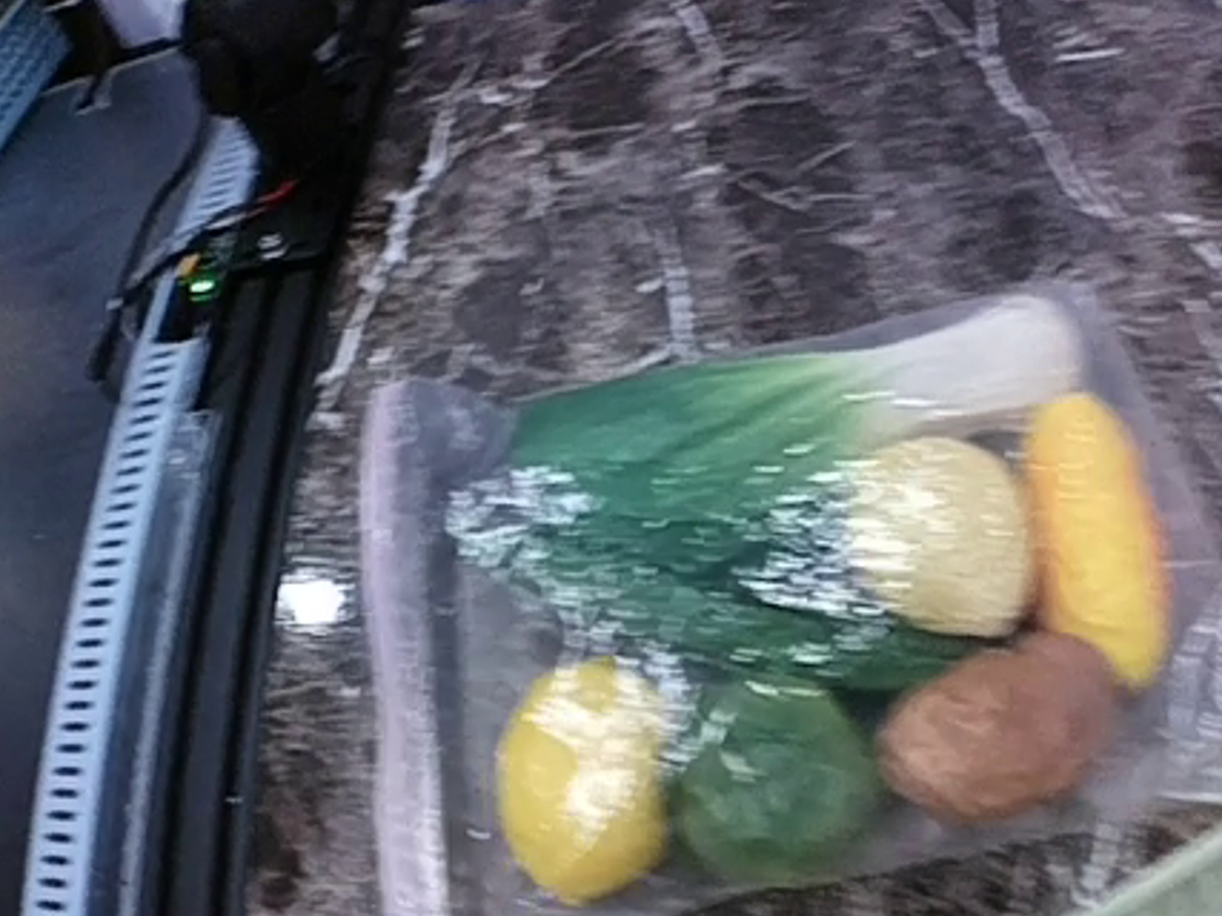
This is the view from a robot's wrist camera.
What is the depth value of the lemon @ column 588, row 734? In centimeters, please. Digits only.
32.1
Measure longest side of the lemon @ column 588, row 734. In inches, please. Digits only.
3.2
